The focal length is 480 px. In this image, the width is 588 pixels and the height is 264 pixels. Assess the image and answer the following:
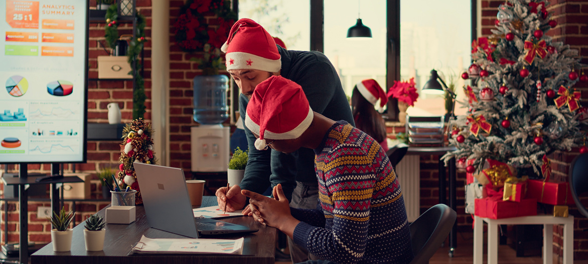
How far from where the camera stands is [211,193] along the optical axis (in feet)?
14.2

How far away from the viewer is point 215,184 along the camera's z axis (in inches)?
174

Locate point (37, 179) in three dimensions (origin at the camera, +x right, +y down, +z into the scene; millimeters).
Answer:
(-1294, 238, 2406)

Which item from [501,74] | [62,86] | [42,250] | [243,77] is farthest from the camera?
[501,74]

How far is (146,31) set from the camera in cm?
376

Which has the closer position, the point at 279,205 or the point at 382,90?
the point at 279,205

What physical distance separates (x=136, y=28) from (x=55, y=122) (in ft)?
4.11

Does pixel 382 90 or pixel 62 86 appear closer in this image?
pixel 62 86

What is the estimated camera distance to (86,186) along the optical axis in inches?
139

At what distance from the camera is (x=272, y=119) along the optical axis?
1177mm

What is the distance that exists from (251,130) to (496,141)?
2589 millimetres

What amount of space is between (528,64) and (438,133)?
37.5 inches

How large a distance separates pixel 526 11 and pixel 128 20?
2.86 meters

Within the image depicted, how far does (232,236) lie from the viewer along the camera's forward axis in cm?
131

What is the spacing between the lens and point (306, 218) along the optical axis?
1.45 meters

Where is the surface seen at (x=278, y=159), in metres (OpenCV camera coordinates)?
(-0.05, 0.09, 1.59)

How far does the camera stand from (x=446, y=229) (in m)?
1.35

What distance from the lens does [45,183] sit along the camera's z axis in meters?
2.41

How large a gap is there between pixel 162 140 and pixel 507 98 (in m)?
2.80

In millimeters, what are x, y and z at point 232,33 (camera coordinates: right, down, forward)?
(-220, -350, 1694)

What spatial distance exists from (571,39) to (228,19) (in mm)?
2754

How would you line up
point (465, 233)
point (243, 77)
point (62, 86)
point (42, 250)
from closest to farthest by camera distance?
point (42, 250)
point (243, 77)
point (62, 86)
point (465, 233)

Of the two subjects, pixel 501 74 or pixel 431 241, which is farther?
pixel 501 74
